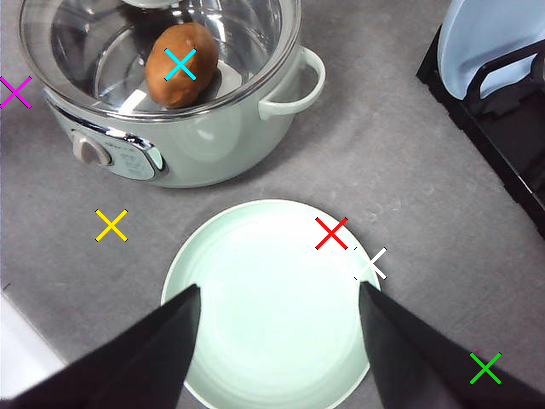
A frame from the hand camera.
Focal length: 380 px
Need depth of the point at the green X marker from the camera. 3.0 inches
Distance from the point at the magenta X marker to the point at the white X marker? 18.2 inches
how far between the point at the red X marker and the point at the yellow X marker 9.0 inches
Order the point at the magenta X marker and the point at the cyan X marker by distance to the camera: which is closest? the point at the cyan X marker
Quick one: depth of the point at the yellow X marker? 15.9 inches
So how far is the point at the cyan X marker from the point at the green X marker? 13.9 inches
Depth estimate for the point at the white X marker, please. 14.4 inches
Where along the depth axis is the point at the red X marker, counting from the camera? 15.3 inches
